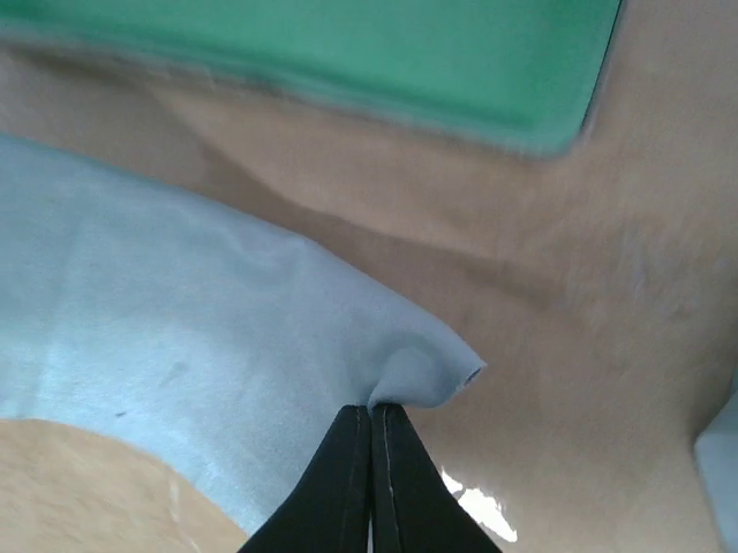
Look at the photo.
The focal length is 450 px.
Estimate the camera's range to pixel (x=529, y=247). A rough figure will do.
Its depth is about 11 cm.
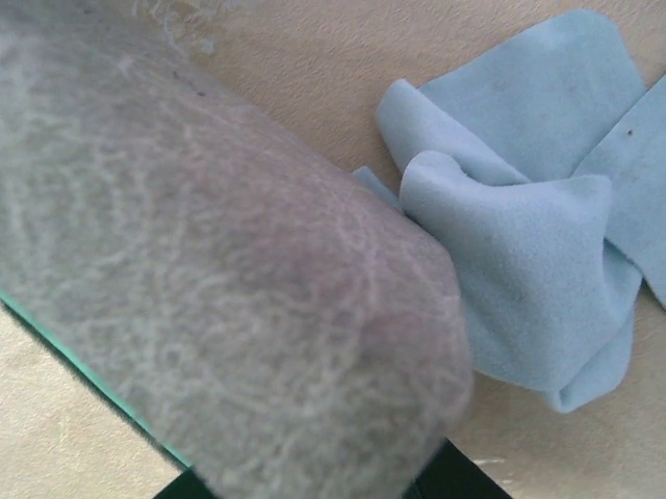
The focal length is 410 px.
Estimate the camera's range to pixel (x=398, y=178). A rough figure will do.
Its depth is about 11 cm.
